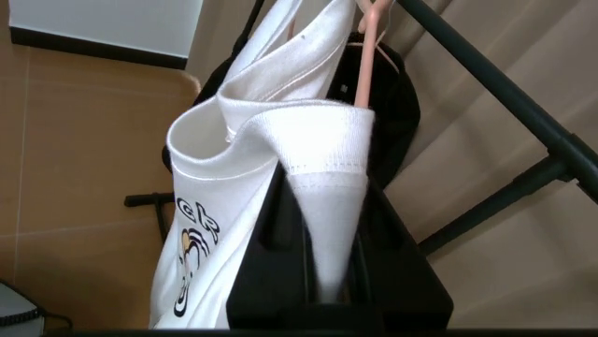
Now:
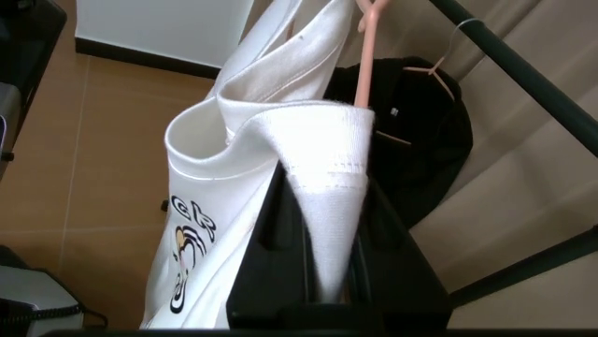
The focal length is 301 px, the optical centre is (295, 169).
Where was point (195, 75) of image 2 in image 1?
[155, 65]
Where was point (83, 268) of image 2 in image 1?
[42, 272]
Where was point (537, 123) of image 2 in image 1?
[477, 92]
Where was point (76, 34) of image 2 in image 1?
[10, 23]
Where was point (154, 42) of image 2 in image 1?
[103, 31]
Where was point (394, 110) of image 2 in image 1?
[344, 87]
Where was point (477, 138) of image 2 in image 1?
[425, 108]
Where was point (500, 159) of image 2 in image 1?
[447, 128]
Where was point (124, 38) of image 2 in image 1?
[69, 27]
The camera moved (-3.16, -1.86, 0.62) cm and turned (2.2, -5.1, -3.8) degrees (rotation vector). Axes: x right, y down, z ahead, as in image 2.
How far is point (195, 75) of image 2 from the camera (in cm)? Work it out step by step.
In image 1: (155, 65)
Lens distortion: small
With the camera's turn undone = (155, 65) rotated by (-2.2, 5.1, 3.8) degrees = (194, 73)
Disparity in y = 73 - 75 = -2 px, too small to triangulate
Depth by eye ≈ 188.8 cm
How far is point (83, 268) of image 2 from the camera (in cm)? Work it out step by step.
In image 1: (42, 272)
Lens distortion: small
With the camera's turn undone = (42, 272) rotated by (-2.2, 5.1, 3.8) degrees = (76, 262)
Disparity in x = 76 - 83 = -7 px, too small to triangulate
Depth by eye ≈ 103.6 cm
